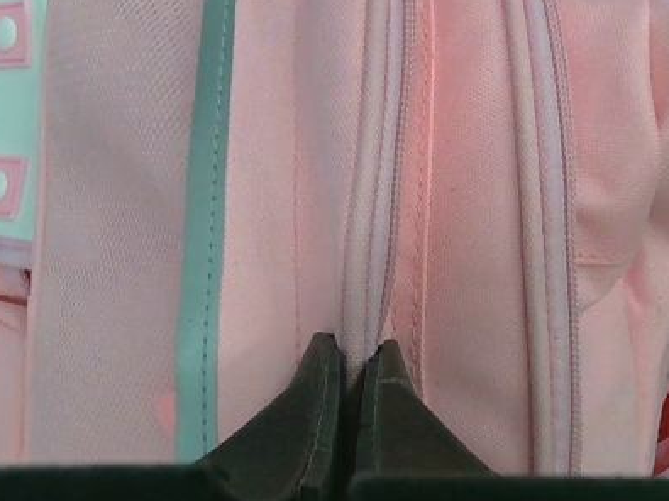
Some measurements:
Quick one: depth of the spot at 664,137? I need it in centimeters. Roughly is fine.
It's roughly 16 cm from the lens.
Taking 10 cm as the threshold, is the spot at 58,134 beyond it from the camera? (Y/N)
Y
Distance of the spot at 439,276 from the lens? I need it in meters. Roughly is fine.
Maybe 0.15 m.
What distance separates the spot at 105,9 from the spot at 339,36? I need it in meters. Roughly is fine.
Best guess: 0.07 m.
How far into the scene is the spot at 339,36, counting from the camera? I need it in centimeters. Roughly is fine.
It's about 15 cm away.
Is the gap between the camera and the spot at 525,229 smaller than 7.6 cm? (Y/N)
N
